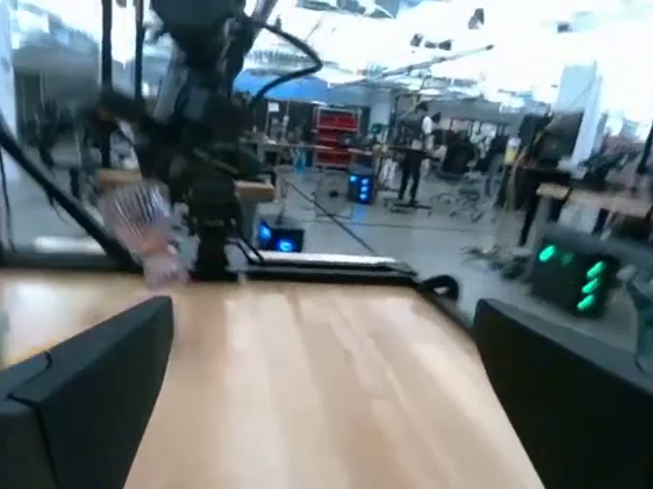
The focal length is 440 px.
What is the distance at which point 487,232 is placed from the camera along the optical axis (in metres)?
5.245

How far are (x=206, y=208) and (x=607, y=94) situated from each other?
4.586 metres

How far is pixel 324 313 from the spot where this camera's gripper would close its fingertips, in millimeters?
558

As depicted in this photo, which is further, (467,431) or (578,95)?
(578,95)

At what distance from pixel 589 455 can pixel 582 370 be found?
14 mm

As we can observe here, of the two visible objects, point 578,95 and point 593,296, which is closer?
point 593,296

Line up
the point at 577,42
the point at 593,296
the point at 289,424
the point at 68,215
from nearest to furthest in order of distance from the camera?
the point at 289,424 < the point at 68,215 < the point at 593,296 < the point at 577,42

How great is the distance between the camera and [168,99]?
0.412m

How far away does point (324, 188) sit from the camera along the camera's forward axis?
18.067 feet

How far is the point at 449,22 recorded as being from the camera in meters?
5.233

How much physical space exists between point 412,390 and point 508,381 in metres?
0.413

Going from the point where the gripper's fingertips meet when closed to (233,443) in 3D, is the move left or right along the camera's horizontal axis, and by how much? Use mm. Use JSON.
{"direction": "left", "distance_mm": 80}

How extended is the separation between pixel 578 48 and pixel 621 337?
3234mm

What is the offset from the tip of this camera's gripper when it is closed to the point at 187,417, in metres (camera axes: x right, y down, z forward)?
(-0.127, 0.139, 0.279)

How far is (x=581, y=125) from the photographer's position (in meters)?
4.013

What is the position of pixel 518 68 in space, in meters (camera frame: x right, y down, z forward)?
(2.183, -2.014, 5.210)

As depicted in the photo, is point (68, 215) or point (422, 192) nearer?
point (68, 215)

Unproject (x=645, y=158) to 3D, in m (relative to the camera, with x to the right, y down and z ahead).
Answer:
(2.364, -0.644, 3.478)

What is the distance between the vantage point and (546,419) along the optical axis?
86mm

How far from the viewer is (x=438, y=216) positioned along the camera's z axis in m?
5.524

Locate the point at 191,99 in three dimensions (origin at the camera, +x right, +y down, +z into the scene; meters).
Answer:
(-0.131, -0.140, 0.414)

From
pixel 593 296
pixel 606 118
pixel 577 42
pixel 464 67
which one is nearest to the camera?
pixel 593 296

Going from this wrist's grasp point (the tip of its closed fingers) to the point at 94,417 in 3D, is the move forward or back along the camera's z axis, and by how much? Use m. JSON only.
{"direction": "back", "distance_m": 0.041}

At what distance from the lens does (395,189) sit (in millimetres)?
5640

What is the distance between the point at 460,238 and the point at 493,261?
0.651 m

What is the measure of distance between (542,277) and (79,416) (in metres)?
3.822

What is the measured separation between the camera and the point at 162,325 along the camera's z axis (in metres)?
0.096
